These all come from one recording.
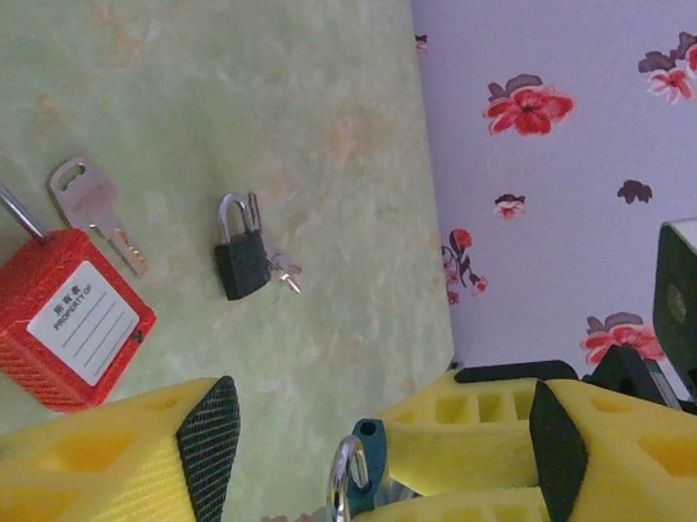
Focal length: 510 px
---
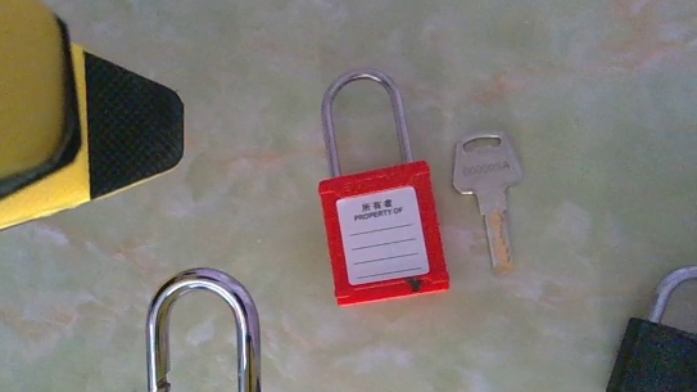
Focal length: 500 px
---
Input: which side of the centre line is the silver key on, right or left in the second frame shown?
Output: Right
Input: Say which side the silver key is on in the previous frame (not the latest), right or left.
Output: Left
